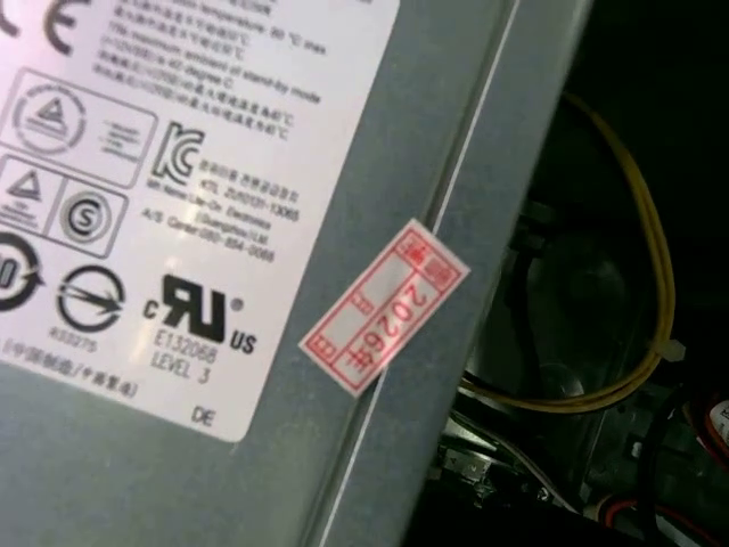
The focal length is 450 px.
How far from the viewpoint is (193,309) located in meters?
0.039

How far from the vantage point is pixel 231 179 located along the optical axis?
3.9 cm

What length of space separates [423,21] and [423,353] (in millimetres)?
30

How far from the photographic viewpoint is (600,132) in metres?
0.104

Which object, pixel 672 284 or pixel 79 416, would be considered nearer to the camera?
pixel 79 416

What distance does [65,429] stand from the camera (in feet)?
0.126

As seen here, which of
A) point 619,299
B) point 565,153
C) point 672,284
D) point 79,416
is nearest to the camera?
point 79,416

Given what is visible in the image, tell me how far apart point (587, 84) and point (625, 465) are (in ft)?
0.520

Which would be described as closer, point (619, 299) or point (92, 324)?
point (92, 324)

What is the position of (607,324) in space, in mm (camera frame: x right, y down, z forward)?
(105, 19, 193)

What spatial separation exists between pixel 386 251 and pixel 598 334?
0.606ft

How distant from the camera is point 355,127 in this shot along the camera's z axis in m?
0.040

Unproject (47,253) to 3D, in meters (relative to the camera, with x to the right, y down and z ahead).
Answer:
(-0.028, -0.002, 0.039)

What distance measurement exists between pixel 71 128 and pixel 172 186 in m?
0.010

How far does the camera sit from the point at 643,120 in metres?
0.109

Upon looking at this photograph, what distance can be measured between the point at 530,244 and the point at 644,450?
0.090 metres

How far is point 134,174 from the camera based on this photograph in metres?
0.039

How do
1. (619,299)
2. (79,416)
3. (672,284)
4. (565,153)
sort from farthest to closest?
(619,299)
(565,153)
(672,284)
(79,416)

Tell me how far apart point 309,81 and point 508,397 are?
0.422 ft

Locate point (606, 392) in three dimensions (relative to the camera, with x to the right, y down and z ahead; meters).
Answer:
(0.070, 0.032, 0.128)

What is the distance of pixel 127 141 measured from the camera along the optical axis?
0.129ft

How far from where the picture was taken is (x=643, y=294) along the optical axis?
0.191 metres

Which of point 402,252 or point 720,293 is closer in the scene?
point 402,252
